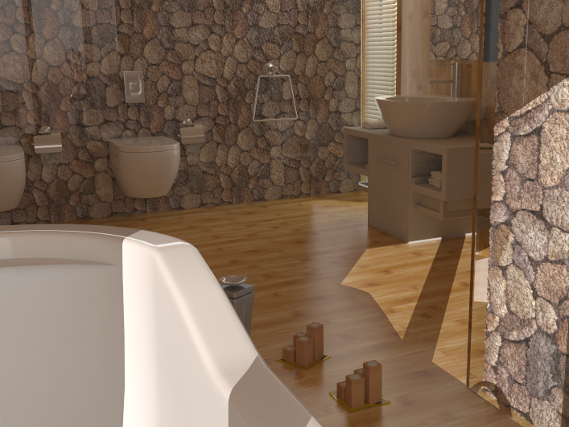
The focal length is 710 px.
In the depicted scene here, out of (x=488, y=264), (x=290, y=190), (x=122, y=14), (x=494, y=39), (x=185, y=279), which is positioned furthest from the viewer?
(x=290, y=190)

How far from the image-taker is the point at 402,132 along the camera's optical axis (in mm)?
3947

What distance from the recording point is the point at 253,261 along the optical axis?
366 centimetres

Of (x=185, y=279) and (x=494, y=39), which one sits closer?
(x=185, y=279)

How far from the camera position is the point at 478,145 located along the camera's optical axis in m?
2.05

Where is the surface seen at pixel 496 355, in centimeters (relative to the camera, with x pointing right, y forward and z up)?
(63, 207, -42)

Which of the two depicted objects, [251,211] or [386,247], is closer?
[386,247]

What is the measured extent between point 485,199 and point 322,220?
8.14 ft

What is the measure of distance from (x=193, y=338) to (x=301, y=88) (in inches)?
160

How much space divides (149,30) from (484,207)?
10.2 feet

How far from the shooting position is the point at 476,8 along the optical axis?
392cm

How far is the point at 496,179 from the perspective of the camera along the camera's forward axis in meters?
1.99

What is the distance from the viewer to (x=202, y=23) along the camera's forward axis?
4.69 metres

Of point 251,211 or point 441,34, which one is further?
point 251,211

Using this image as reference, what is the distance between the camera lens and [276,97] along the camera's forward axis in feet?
16.3

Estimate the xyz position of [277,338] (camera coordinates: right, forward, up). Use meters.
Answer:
(-0.03, 2.68, -0.47)

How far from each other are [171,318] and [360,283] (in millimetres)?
2109

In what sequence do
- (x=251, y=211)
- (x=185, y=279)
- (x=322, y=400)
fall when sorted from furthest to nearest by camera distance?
(x=251, y=211) > (x=322, y=400) > (x=185, y=279)

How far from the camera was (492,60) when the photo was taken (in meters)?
1.95

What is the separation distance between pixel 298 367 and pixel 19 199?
96.4 inches

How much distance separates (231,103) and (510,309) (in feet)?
10.6

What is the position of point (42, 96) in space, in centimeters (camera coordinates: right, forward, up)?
(-146, 442, 71)

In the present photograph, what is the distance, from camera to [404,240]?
395 cm
